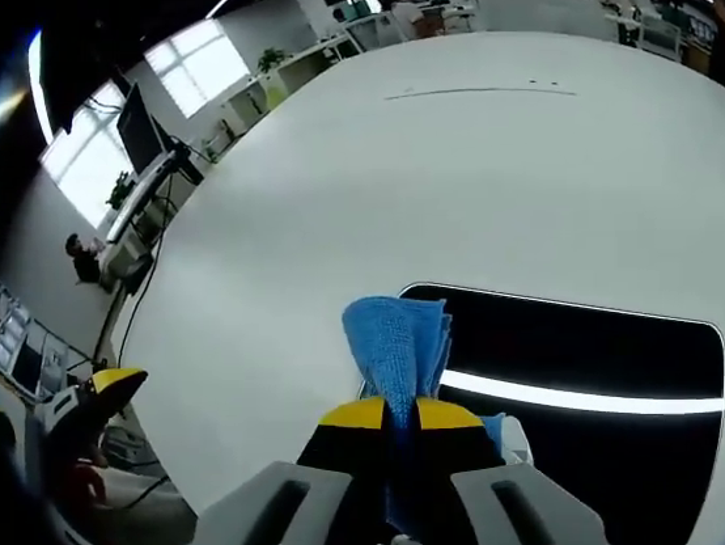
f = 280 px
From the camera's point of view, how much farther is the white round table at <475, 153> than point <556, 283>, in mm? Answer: 95mm
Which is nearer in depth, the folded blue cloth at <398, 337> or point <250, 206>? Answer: the folded blue cloth at <398, 337>
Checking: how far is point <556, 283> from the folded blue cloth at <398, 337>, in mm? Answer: 108mm
